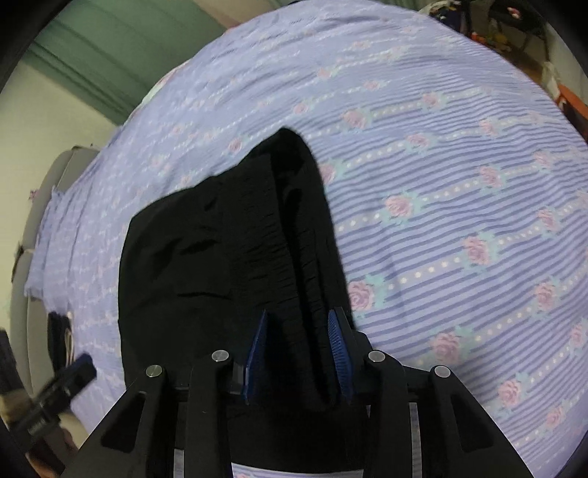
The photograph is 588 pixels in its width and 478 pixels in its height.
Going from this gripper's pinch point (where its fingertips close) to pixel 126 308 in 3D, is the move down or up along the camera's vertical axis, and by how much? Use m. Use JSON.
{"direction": "down", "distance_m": 0.032}

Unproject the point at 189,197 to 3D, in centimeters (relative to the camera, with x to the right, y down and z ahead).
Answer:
(-11.3, -5.8, 21.4)

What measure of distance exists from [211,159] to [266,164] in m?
0.111

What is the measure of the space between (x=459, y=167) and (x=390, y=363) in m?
0.147

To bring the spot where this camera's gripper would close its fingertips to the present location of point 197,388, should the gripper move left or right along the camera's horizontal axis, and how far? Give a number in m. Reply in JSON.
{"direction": "left", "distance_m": 0.033}

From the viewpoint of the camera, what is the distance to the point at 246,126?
0.235 m

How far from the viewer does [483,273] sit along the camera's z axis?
0.344 feet

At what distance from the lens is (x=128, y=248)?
238 millimetres

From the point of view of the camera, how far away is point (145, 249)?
0.227 meters

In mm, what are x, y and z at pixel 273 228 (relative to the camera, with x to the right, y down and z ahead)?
(-15, -16, 150)

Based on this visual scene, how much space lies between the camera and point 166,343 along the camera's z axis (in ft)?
0.565

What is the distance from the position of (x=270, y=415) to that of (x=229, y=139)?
27.8 cm

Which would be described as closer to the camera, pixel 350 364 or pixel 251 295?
pixel 350 364

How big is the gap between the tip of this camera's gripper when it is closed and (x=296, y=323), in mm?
6

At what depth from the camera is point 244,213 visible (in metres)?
0.165

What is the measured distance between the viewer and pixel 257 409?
12.4 cm

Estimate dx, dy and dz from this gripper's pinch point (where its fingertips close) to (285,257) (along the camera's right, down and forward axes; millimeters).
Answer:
(-8, -33, 13)

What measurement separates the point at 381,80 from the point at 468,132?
0.112 metres

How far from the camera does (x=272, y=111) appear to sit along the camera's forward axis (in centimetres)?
22.5

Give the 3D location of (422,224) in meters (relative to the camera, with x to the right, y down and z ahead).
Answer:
(0.082, -0.018, 0.131)

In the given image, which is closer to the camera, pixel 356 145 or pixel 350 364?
pixel 350 364

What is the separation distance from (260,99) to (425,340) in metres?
0.310

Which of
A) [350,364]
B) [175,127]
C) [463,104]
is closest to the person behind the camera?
[350,364]

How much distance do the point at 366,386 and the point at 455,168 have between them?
0.516ft

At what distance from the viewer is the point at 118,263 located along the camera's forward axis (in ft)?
0.930

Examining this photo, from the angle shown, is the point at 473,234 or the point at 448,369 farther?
the point at 473,234

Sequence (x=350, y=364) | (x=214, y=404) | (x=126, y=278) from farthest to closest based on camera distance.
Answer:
(x=126, y=278) > (x=350, y=364) > (x=214, y=404)
